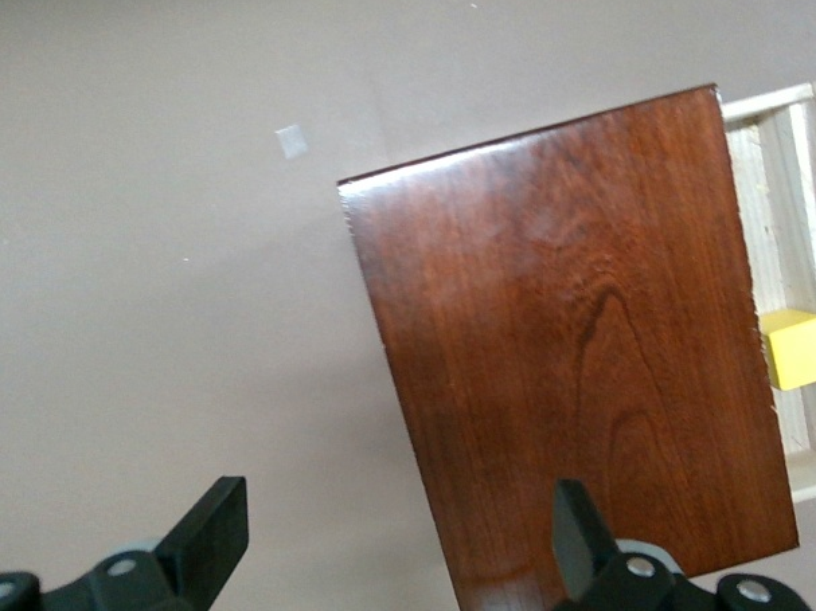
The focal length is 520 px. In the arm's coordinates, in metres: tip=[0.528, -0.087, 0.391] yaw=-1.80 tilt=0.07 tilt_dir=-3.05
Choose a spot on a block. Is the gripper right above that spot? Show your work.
Block: at (799, 336)
Where the gripper would land: (413, 345)
Offset right in the picture ≈ 0.302 m
Offset up in the picture ≈ -0.012 m
Picture right, in the arm's axes = (cos(yaw), sin(yaw)) = (cos(-1.80), sin(-1.80)) = (-0.227, -0.974)
Picture up, in the arm's axes = (-sin(yaw), cos(yaw)) = (0.974, -0.227)
Move = offset right · picture right + offset up · picture up = 0.302 · (-0.227, -0.974) + (-0.012) · (0.974, -0.227) = (-0.080, -0.291) m
New position = tip + move = (0.528, -0.087) + (-0.080, -0.291) = (0.448, -0.378) m
Distance to move = √((-0.080)² + (-0.291)²) = 0.302 m
Lined up (within 0.02 m)? 0.302 ≥ 0.02, so no
